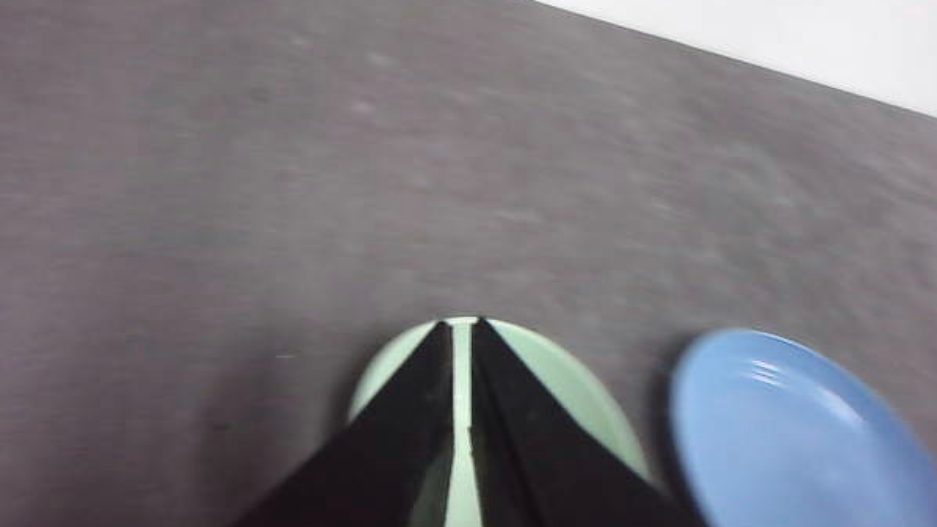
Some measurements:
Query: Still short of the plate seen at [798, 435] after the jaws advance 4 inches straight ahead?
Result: yes
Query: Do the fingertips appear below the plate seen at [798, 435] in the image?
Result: no
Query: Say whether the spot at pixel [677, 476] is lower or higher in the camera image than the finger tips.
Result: lower
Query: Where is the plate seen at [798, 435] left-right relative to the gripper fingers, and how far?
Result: 21.0 centimetres to the right
